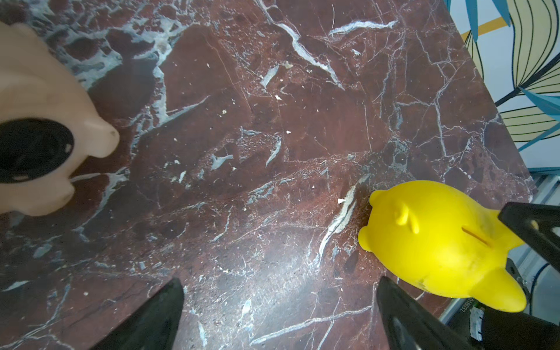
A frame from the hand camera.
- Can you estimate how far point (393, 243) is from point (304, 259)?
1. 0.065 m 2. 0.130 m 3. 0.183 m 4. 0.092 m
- 4. 0.092 m
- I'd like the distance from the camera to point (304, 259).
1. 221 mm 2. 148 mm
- 1. 221 mm
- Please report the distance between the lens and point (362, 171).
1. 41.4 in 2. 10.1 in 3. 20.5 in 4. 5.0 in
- 2. 10.1 in
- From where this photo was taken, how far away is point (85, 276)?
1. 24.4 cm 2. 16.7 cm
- 2. 16.7 cm
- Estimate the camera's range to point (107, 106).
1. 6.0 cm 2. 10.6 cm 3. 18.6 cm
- 3. 18.6 cm
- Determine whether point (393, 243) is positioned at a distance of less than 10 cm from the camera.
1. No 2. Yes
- 1. No
